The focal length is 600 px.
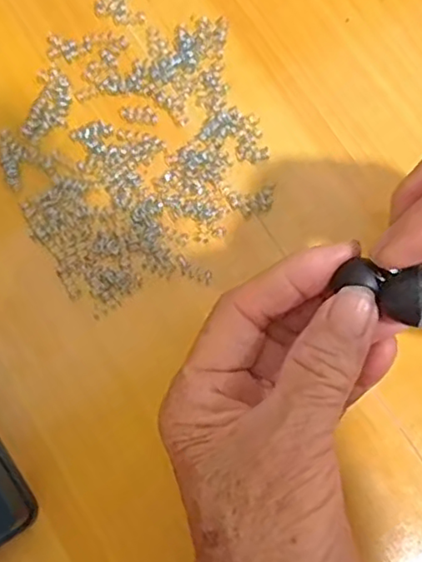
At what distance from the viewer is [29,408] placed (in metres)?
0.282

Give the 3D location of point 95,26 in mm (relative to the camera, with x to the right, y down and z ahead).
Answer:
(-65, -141, 341)

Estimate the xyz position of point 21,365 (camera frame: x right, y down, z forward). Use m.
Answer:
(-0.093, 0.041, 0.289)

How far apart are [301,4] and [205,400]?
0.828ft

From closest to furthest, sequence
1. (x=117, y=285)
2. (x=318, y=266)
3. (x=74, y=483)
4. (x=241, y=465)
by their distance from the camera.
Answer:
(x=241, y=465)
(x=318, y=266)
(x=74, y=483)
(x=117, y=285)

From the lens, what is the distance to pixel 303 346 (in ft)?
0.654

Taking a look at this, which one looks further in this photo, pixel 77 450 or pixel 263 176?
pixel 263 176

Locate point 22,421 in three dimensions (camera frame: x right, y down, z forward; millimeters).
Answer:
(-90, 68, 280)

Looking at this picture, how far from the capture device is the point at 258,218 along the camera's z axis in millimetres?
313

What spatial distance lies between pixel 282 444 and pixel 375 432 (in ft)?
0.413

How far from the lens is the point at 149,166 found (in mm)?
318

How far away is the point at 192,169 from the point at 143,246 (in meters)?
0.049

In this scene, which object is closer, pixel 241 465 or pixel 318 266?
pixel 241 465

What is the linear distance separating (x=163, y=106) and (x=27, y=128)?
7.3 centimetres

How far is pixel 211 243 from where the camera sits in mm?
308

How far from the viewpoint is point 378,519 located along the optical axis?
0.279 metres

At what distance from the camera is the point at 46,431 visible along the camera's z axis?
280 mm

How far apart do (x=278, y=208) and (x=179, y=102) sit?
0.079 metres

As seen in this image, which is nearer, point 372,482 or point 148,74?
point 372,482

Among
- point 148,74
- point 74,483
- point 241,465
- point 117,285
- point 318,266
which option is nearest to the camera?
point 241,465

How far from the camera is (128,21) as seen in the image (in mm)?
343

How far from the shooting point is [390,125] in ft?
1.088

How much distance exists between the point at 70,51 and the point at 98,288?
5.38 inches
